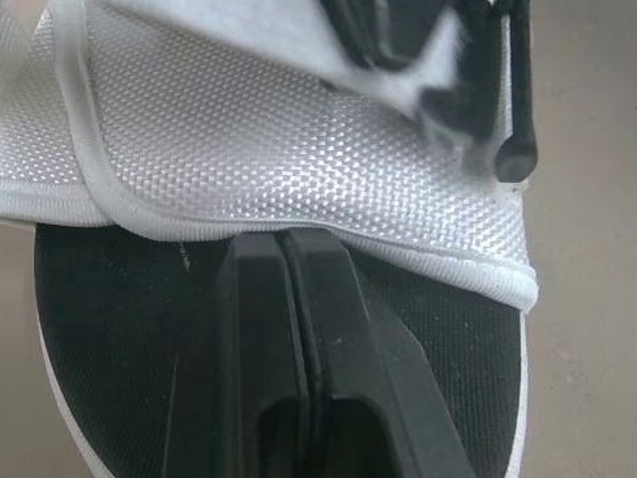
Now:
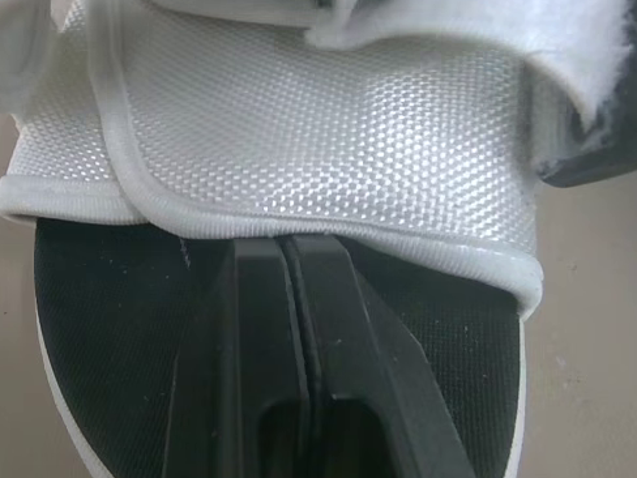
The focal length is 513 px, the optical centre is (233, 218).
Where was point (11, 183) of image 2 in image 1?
out of view
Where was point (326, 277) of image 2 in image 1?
on the gripper
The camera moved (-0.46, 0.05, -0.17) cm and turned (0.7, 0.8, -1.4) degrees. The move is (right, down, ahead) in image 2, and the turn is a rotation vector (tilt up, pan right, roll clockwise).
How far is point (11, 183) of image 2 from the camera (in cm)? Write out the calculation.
In image 1: out of view, so can't triangulate
Depth ≈ 10.1 cm
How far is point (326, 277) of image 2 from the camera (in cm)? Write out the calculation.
In image 1: it moves with the camera, so can't triangulate
Depth ≈ 6.9 cm
